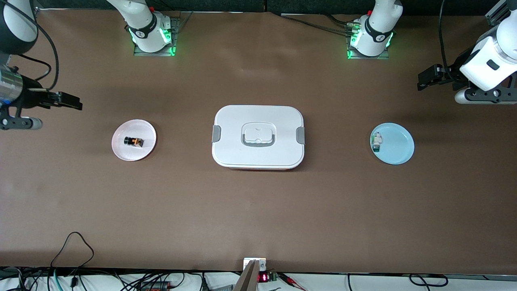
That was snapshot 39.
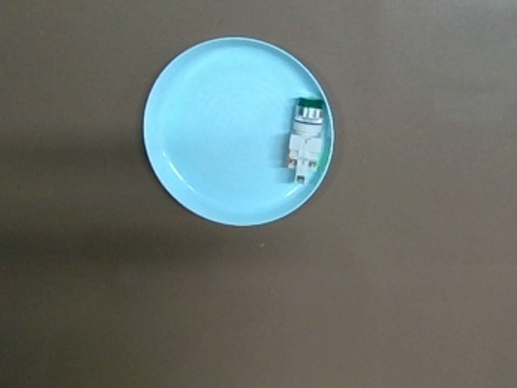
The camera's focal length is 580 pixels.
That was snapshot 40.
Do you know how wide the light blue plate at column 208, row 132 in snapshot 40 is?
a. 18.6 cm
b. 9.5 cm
a
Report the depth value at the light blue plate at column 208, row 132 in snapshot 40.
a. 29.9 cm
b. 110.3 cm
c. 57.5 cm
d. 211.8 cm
c
